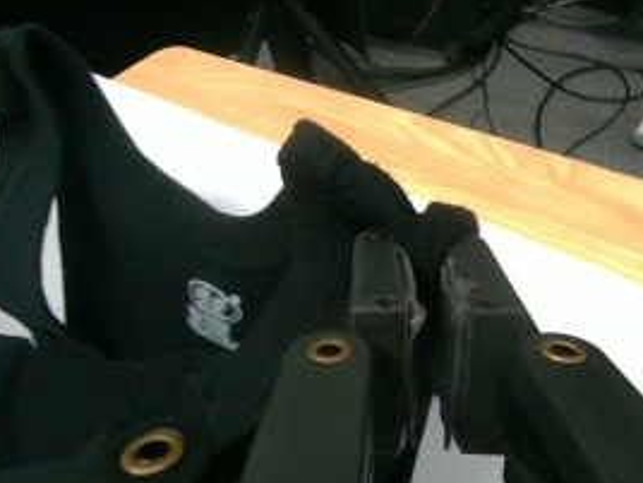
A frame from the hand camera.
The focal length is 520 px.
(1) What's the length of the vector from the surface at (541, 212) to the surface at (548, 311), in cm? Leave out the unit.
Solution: 9.0
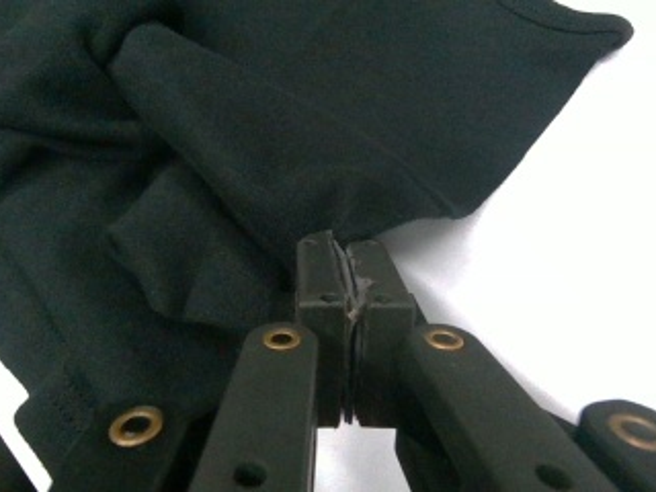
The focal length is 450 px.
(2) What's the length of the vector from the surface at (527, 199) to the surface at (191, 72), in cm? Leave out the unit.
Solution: 12.4
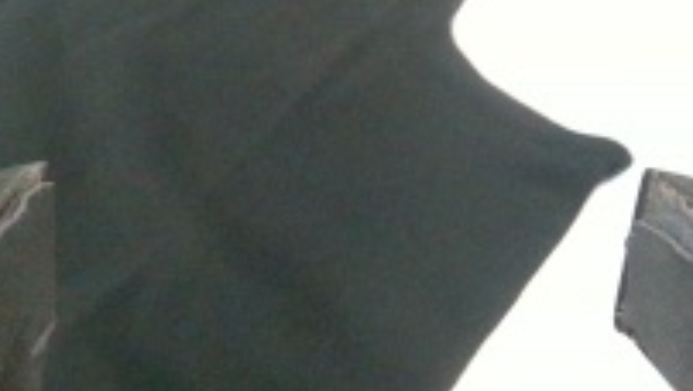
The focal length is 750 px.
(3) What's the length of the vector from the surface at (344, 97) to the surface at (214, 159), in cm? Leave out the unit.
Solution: 5.3
